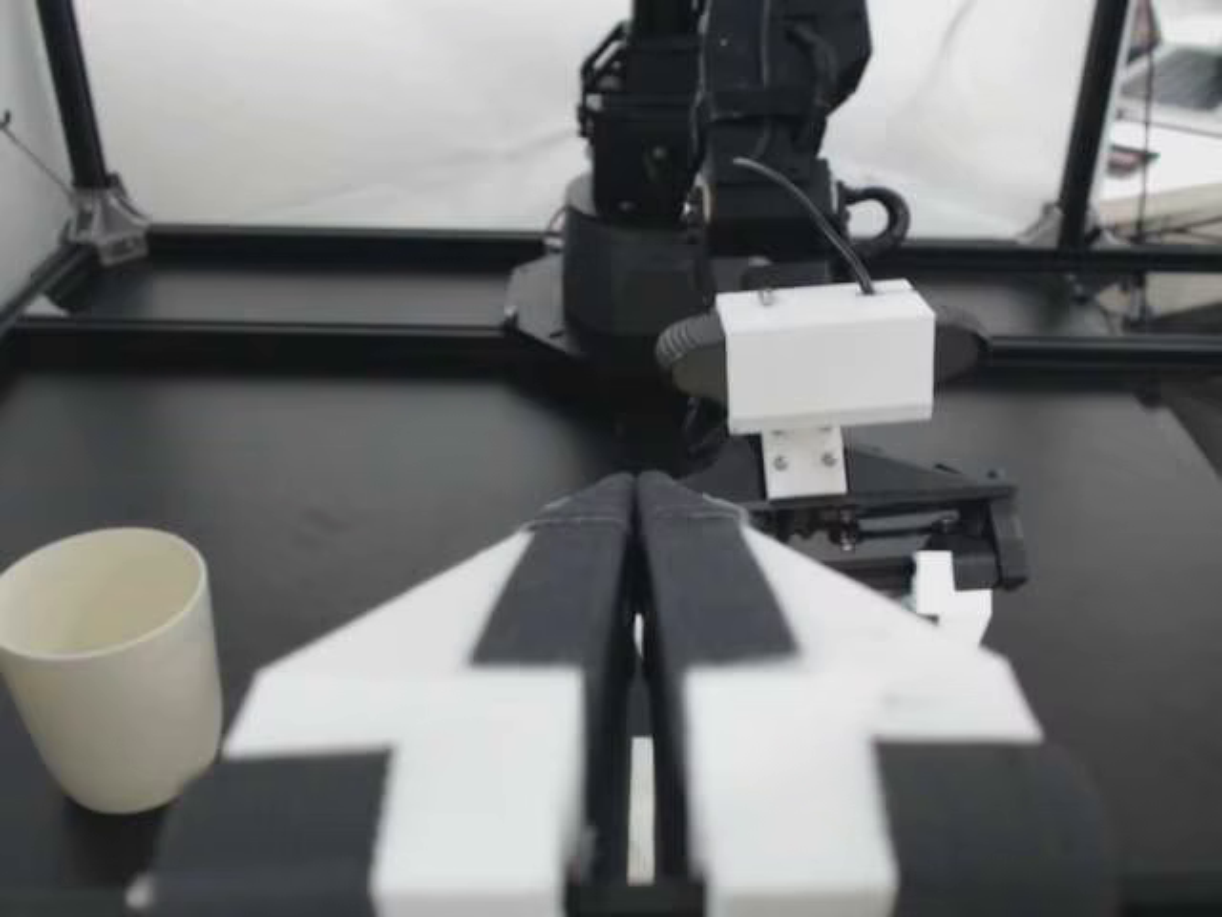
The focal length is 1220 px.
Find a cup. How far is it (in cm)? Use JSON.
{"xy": [111, 660], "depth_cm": 40.8}
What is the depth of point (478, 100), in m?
0.90
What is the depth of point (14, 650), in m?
0.41
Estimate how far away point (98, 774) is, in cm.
43.4
